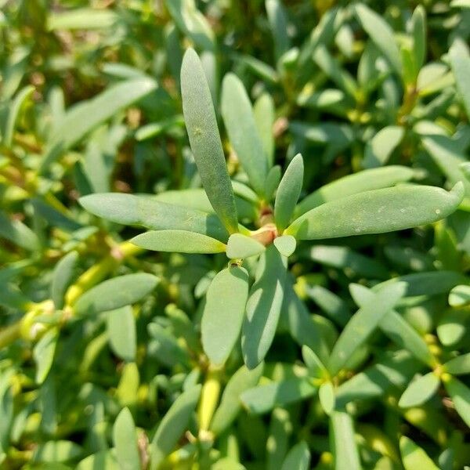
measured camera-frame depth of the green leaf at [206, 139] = 161 mm.
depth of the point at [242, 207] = 187 mm.
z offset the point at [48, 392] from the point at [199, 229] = 40 mm.
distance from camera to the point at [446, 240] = 202 mm.
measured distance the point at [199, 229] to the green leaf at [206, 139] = 21 mm.
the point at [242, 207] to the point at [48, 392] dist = 74 mm.
